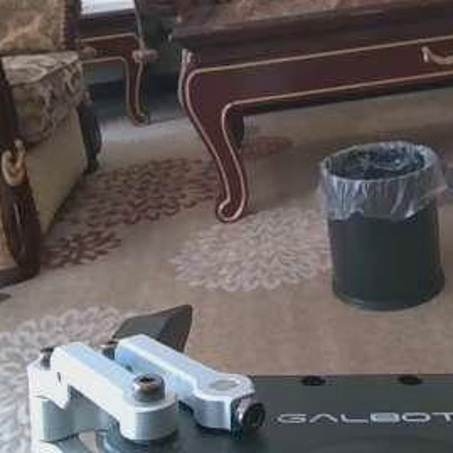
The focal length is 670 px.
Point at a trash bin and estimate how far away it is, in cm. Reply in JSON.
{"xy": [383, 189], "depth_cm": 116.7}
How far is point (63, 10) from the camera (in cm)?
210.2
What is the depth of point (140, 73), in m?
2.818
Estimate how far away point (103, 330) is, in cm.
128.4
